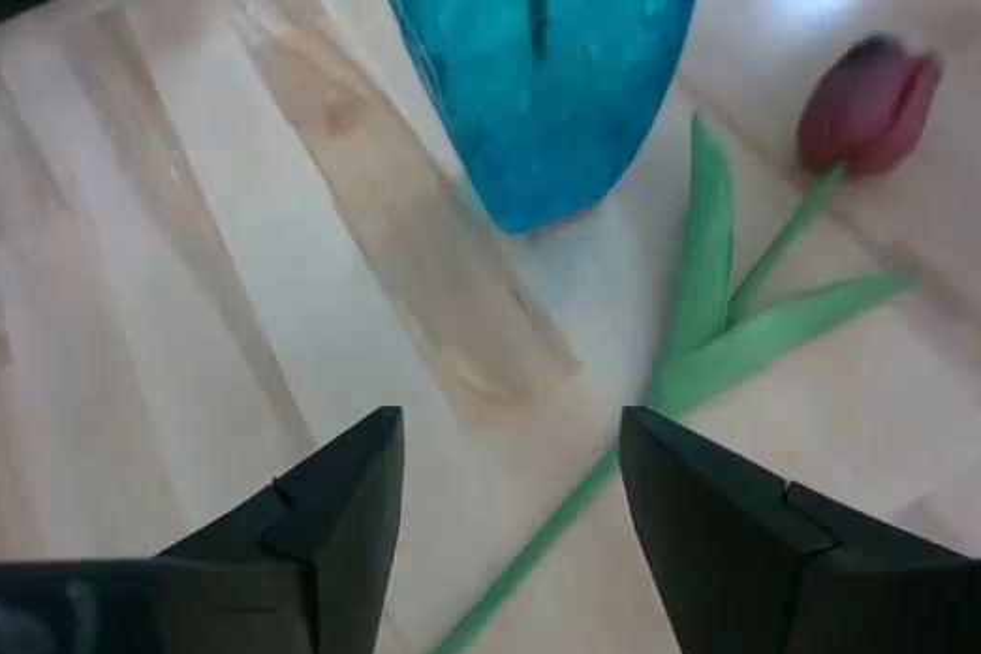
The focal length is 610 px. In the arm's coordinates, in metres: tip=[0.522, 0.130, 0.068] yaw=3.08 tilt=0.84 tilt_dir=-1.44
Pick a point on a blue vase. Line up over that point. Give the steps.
Blue vase: pixel (544, 72)
Spot straight below the gripper: (560, 511)
Error right in the picture ≈ 0.008 m (measured parallel to the ground, though from here the point appears left of the landing spot)
Error up in the picture ≈ 0.087 m
Picture right, in the arm's axes = (cos(yaw), sin(yaw)) = (cos(3.08), sin(3.08)) = (-0.998, 0.062)
Picture up, in the arm's axes = (-sin(yaw), cos(yaw)) = (-0.062, -0.998)
Move = error right · picture right + error up · picture up = 0.008 · (-0.998, 0.062) + 0.087 · (-0.062, -0.998) = (-0.013, -0.086) m
Target = tip + move = (0.522, 0.130) + (-0.013, -0.086) = (0.509, 0.044) m
Length of the move = √((-0.013)² + (-0.086)²) = 0.087 m
Lined up already (within 0.02 m)? 0.087 ≥ 0.02, so no
